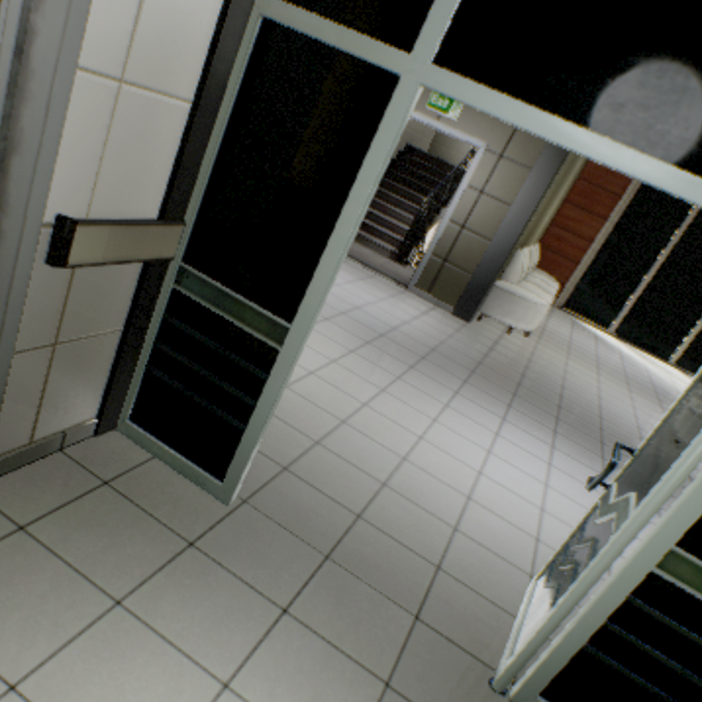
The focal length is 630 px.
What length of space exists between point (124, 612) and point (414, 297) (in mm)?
7708

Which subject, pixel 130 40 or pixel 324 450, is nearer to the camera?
pixel 130 40

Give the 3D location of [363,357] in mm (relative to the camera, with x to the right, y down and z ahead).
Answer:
(93, 93, 5968)

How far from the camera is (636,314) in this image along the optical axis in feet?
48.2

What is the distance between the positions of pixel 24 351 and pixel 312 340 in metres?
3.62

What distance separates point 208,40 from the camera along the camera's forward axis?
244 cm

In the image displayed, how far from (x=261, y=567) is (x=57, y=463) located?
1047 mm

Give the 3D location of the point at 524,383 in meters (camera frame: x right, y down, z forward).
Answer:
(2.00, 0.43, 7.72)

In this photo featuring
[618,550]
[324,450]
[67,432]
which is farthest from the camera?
[324,450]

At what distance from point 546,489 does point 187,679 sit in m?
3.67

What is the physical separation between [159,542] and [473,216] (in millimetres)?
7541

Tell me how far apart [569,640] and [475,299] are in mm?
7065

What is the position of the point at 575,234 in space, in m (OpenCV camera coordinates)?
(4.74, -2.40, 14.66)

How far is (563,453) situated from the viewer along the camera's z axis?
6.01m

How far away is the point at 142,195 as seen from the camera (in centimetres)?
250

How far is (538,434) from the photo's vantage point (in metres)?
6.20

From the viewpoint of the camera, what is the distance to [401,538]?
3.44 metres

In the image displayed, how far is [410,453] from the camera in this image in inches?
177

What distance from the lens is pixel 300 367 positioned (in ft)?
16.6

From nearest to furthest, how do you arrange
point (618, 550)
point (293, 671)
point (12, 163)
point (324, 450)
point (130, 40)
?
point (12, 163), point (130, 40), point (293, 671), point (618, 550), point (324, 450)

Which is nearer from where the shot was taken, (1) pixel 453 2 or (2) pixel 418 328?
(1) pixel 453 2

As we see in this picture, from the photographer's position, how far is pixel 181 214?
2.76m

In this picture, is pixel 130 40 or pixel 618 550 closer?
pixel 130 40
